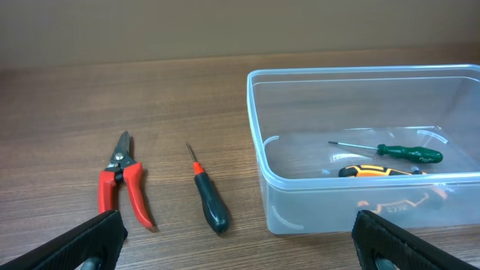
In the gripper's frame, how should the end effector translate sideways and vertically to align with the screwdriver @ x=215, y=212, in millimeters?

Left: 25 mm / down: 107 mm

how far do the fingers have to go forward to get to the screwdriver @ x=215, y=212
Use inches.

Approx. 4.6 in

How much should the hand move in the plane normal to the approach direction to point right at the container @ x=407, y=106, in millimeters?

Right: 244 mm / down: 44 mm

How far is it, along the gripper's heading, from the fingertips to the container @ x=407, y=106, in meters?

Approx. 0.265 m

